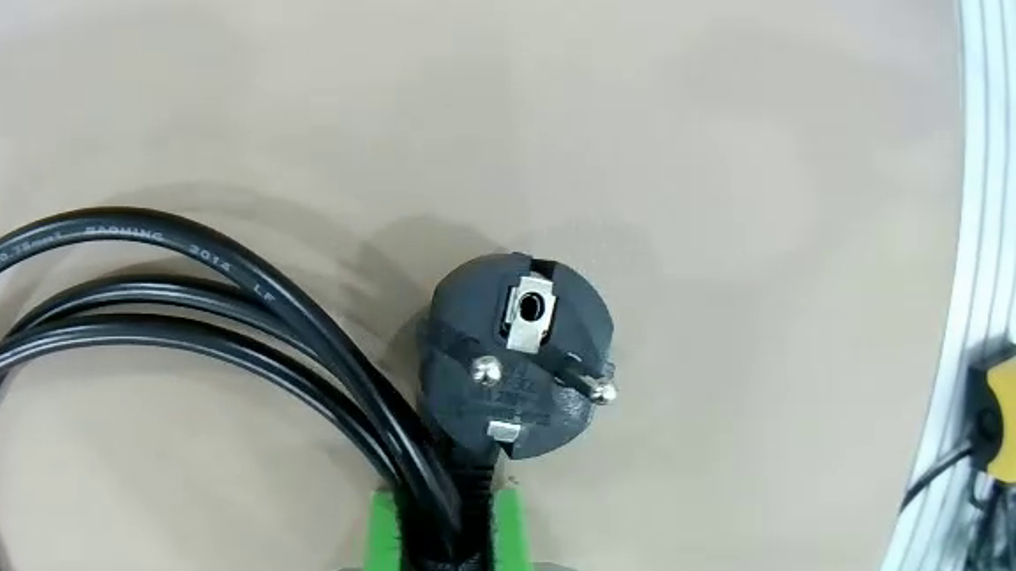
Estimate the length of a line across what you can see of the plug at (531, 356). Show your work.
Actual size ~ 3.4 cm
Edge pixels: (420, 361), (611, 354)
Size in pixels = sqrt((611 - 420)**2 + (361 - 354)**2) = 191 px
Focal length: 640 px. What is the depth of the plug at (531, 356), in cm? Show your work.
Depth = focal length * actual size / size in pixels = 640 * 3.4 / 191 = 11.4 cm
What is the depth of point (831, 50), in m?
0.132
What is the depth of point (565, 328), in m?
0.110
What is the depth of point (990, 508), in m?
0.368
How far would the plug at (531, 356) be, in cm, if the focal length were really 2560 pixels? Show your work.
Depth = focal length * actual size / size in pixels = 2560 * 3.4 / 191 = 45.6 cm
